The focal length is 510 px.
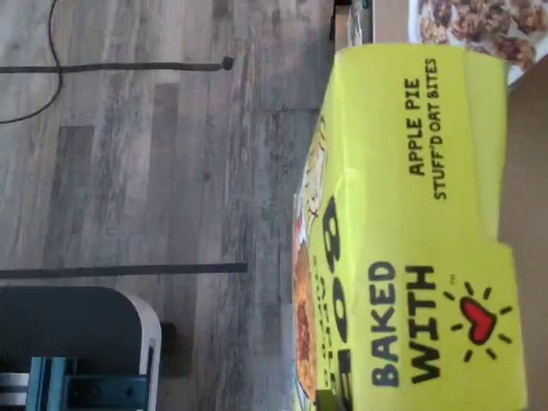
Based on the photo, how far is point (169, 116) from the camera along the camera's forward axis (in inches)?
45.29

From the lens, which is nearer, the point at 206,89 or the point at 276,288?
the point at 276,288

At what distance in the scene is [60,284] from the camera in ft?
3.48

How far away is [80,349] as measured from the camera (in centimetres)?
69.6

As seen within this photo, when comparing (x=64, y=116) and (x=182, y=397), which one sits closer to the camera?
(x=182, y=397)

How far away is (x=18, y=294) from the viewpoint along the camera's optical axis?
720 mm

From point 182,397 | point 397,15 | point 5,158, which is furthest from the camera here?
point 5,158

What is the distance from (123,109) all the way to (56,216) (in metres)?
0.28

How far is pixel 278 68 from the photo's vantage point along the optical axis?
3.825 ft

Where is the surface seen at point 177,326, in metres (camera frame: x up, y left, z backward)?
(-0.221, 0.205, -1.025)

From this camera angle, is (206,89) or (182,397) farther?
(206,89)

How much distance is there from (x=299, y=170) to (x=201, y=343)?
40.6 cm

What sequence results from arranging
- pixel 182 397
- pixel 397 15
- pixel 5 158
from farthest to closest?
pixel 5 158
pixel 182 397
pixel 397 15

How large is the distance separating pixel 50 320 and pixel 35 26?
2.753 ft

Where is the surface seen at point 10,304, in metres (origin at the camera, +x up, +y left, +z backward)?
(-0.123, 0.373, -0.717)

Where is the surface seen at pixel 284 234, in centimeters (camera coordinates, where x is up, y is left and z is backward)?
(-4.0, -0.7, -106.3)

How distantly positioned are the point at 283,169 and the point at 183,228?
9.63 inches

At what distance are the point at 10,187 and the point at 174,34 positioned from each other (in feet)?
1.64

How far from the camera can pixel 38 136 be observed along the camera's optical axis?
3.792 ft

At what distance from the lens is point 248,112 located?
3.744 feet

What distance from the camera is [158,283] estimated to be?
1.05 meters

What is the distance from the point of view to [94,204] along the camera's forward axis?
3.624 ft

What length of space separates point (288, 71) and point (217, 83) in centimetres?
16.0
